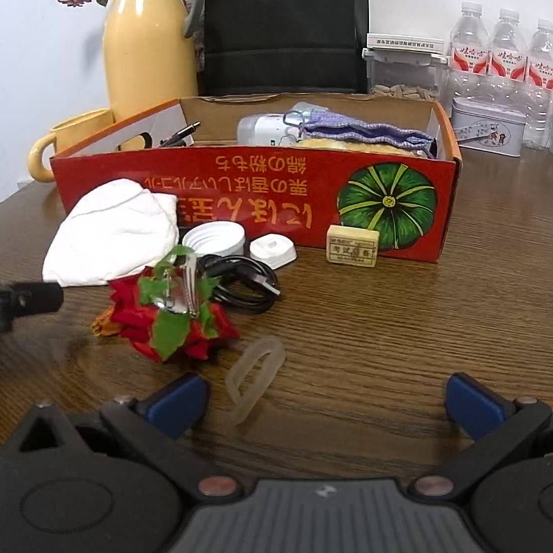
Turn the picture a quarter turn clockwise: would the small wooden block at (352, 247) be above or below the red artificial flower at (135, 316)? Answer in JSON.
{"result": "below"}
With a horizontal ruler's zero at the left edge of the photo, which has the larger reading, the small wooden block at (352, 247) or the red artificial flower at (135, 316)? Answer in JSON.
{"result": "the small wooden block"}
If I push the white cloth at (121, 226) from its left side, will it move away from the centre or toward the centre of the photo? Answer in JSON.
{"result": "toward the centre"}
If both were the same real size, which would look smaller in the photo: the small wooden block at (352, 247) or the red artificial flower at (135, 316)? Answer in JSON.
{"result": "the small wooden block"}
